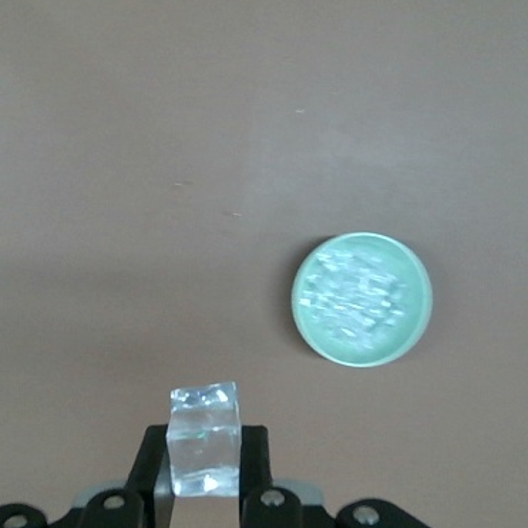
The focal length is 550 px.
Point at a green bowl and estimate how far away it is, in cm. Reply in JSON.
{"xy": [367, 261], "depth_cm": 57.2}
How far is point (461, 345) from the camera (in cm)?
60.2
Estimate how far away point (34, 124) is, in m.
0.583
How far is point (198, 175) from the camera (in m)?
0.588
